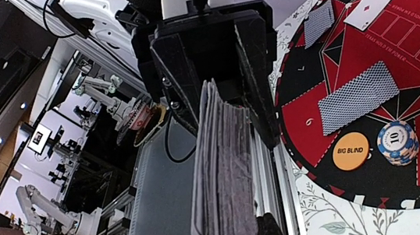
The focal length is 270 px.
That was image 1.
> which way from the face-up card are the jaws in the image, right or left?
Left
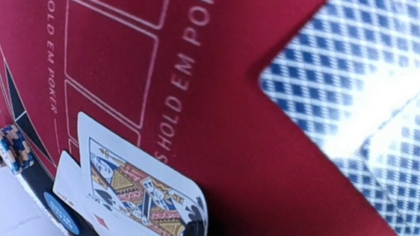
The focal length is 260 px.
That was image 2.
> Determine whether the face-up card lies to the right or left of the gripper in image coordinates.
Left
